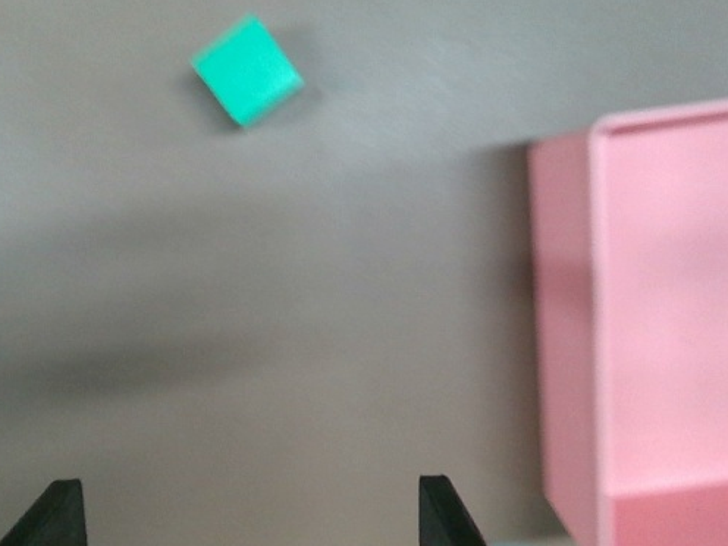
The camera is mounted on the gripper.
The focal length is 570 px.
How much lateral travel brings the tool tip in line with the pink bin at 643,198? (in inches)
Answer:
Maybe 11.0 in right.
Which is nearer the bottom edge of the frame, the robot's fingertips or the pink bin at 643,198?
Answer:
The robot's fingertips are closer to the bottom edge than the pink bin at 643,198.
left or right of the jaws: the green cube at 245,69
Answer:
Confirmed: left.
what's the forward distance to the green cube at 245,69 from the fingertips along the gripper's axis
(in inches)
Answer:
8.0 in or so.
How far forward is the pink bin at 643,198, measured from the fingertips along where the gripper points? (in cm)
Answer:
About 26.9 cm.
